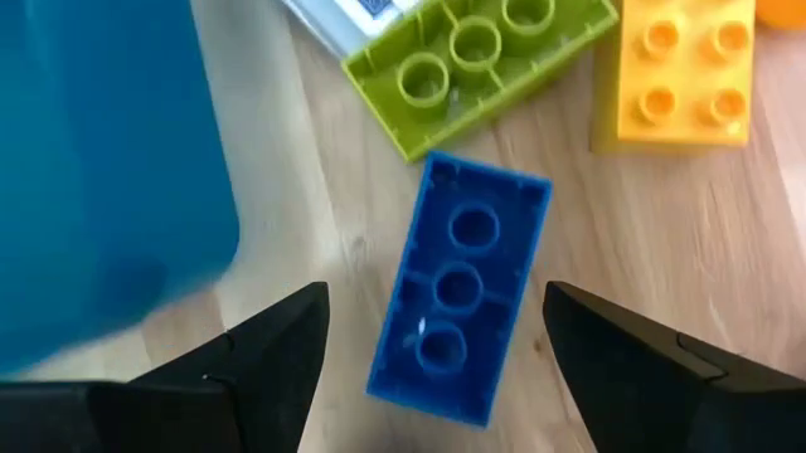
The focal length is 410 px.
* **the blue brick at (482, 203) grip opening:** 3 cm
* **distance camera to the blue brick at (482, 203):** 10 cm
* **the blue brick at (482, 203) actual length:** 6 cm
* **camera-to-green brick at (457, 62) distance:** 10 cm
